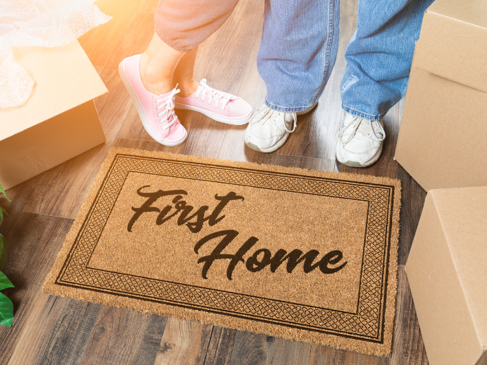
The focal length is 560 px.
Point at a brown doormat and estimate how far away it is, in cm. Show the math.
Pixel: (239, 247)
Endpoints: (73, 225), (395, 267)
Size in pixels = √((395 − 73)² + (267 − 225)²) = 325 px
Real size ≈ 65.5 cm
Distance = focal length × real size ÷ size in pixels = 560 × 65.5 ÷ 325 = 112.9 cm
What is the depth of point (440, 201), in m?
0.937
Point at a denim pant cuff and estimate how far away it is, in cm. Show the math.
Pixel: (287, 108)
Endpoints: (265, 105), (314, 104)
Size in pixels = √((314 − 265)² + (105 − 104)²) = 49 px
Real size ≈ 11.0 cm
Distance = focal length × real size ÷ size in pixels = 560 × 11.0 ÷ 49 = 125.7 cm
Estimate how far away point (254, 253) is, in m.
1.120
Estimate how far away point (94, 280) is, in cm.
111.1
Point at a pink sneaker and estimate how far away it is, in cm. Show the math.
Pixel: (153, 106)
Endpoints: (123, 60), (177, 144)
Size in pixels = √((177 − 123)² + (144 − 60)²) = 100 px
Real size ≈ 23.3 cm
Distance = focal length × real size ÷ size in pixels = 560 × 23.3 ÷ 100 = 130.5 cm
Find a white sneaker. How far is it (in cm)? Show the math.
Pixel: (270, 128)
Endpoints: (245, 142), (316, 103)
Size in pixels = √((316 − 245)² + (142 − 103)²) = 81 px
Real size ≈ 18.5 cm
Distance = focal length × real size ÷ size in pixels = 560 × 18.5 ÷ 81 = 127.9 cm
